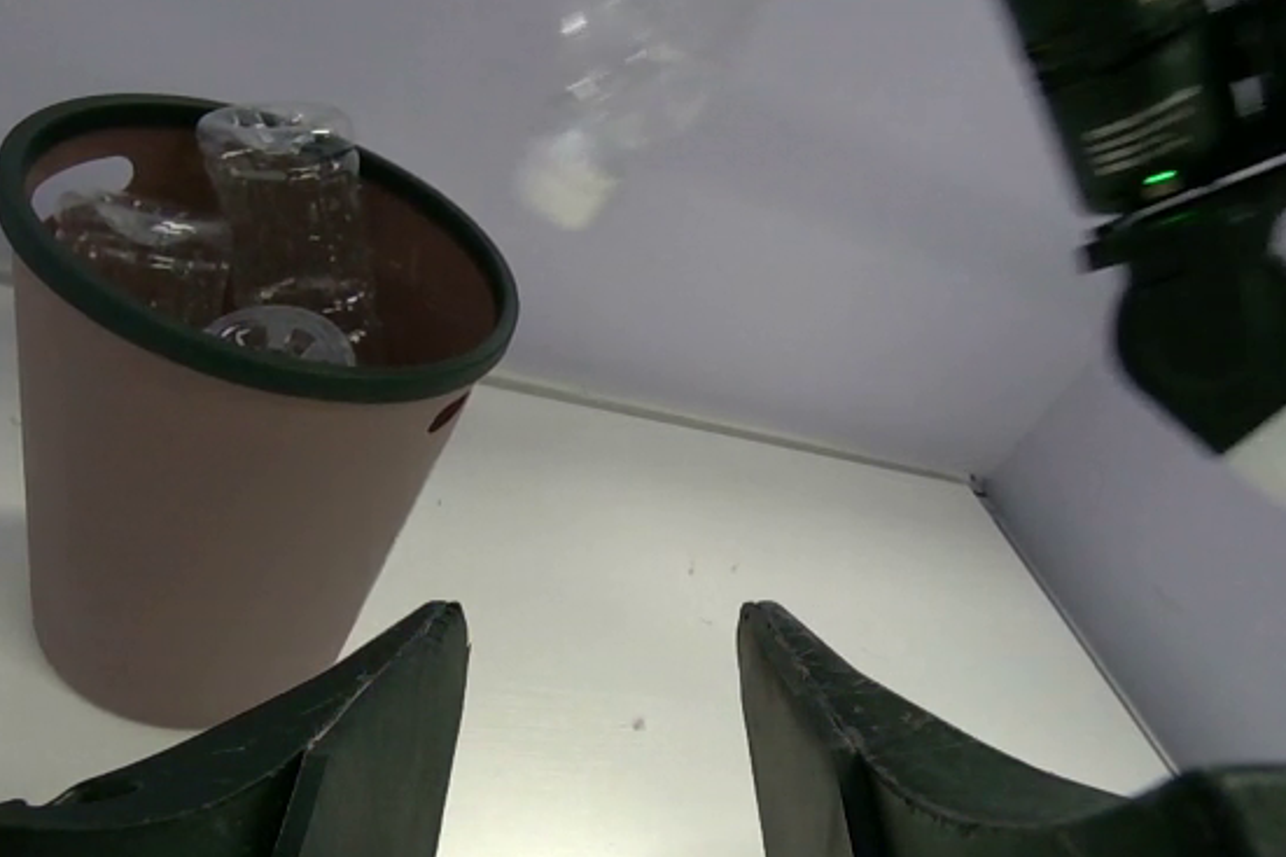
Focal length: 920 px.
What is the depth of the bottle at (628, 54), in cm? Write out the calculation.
True size ≈ 12.5 cm
Edge pixels: (567, 16), (706, 102)
Apparent size = √((706 - 567)² + (102 - 16)²) = 163 px
Depth = focal length × true size / apparent size = 920 × 12.5 / 163 = 70.6 cm
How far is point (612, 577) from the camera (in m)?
0.676
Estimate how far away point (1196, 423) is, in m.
0.309
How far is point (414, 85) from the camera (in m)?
0.645
